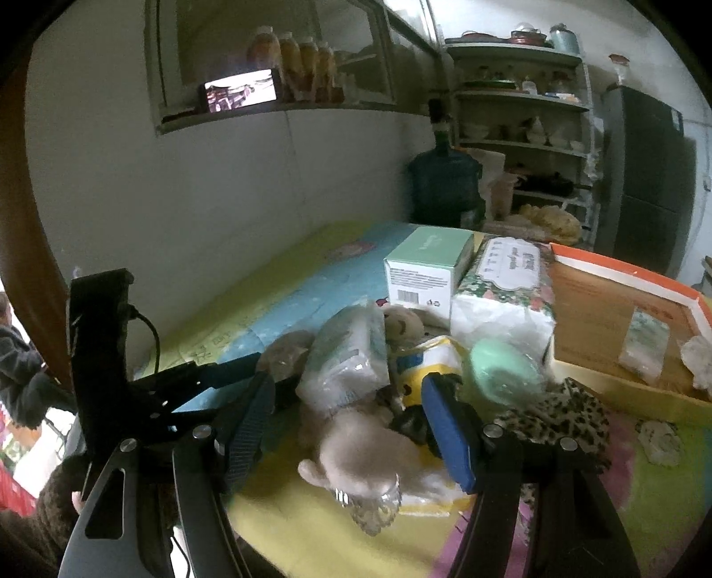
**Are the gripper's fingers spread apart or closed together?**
Spread apart

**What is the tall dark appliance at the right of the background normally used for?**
Keeping food cold

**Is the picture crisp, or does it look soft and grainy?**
It looks somewhat soft and grainy.

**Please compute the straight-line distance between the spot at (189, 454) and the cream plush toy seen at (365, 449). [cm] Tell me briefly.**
8.4 cm

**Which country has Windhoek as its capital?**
Windhoek is the capital of Namibia.

